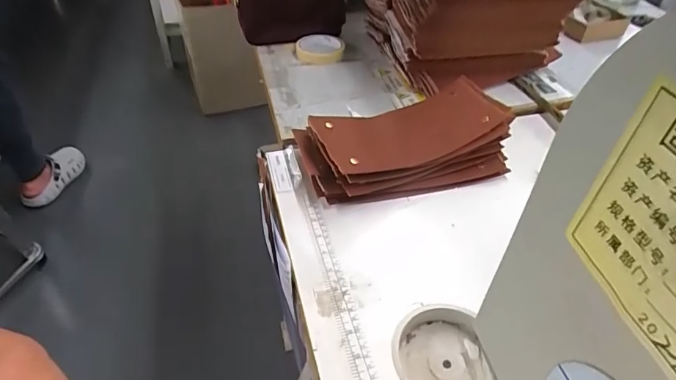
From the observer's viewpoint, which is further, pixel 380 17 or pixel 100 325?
pixel 100 325

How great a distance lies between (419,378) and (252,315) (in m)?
1.194

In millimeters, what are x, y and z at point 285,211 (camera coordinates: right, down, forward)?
(-65, 27, 554)

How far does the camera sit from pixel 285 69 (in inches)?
29.76

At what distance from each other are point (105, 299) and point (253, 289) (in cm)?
45.6

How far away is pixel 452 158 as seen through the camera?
0.576 m

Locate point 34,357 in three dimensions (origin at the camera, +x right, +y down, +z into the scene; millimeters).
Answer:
(-231, 127, 341)

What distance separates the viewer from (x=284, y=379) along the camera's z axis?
1.505m

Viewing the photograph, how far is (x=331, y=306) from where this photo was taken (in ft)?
1.502

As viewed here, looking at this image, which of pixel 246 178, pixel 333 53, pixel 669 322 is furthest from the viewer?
pixel 246 178

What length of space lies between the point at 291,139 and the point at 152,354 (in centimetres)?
114.6

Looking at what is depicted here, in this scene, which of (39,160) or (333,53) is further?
(39,160)

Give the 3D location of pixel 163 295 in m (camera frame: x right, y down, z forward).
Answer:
(-0.575, 0.346, 1.474)

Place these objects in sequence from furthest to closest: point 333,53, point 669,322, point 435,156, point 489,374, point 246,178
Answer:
1. point 246,178
2. point 333,53
3. point 435,156
4. point 489,374
5. point 669,322

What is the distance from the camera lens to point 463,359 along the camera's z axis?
430 millimetres

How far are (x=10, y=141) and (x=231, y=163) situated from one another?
683 millimetres

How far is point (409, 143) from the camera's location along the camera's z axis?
56.8 centimetres

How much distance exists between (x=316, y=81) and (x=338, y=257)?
13.91 inches

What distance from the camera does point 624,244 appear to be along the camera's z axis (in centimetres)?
10.6

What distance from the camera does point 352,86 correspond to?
2.402 ft

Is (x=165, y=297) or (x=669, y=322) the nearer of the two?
(x=669, y=322)

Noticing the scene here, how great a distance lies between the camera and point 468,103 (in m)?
0.588
